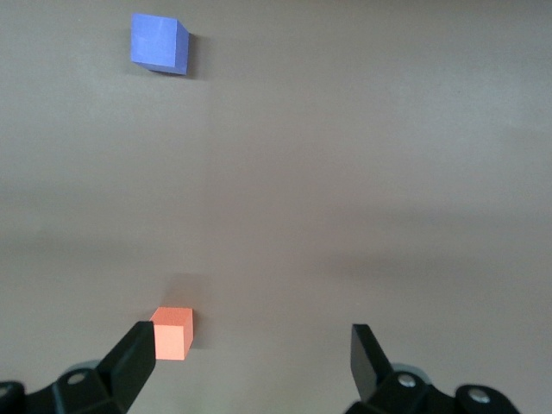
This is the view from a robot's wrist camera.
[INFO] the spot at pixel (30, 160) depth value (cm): 52.9
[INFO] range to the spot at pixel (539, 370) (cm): 63.0
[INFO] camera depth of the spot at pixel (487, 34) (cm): 49.8
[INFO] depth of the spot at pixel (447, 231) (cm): 56.6
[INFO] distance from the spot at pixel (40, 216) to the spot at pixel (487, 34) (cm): 76.3
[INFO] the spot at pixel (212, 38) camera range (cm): 49.4
